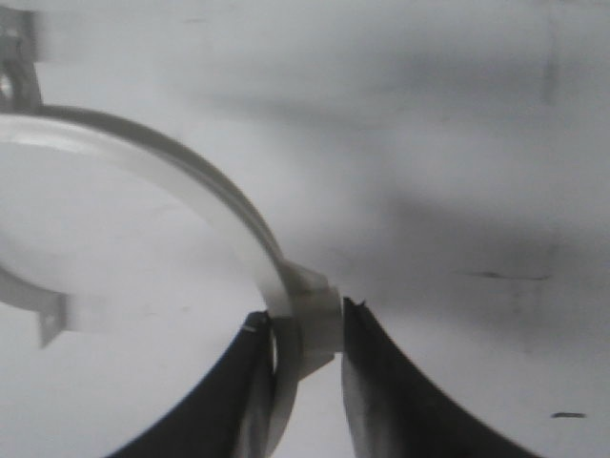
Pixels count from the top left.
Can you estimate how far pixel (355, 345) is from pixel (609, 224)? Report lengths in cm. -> approx. 17.0 centimeters
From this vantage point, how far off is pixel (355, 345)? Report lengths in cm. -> approx. 9.4 centimeters
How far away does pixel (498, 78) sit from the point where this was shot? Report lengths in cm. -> approx. 19.7 centimeters
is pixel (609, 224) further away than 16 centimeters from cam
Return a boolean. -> true
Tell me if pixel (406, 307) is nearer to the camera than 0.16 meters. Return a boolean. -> false
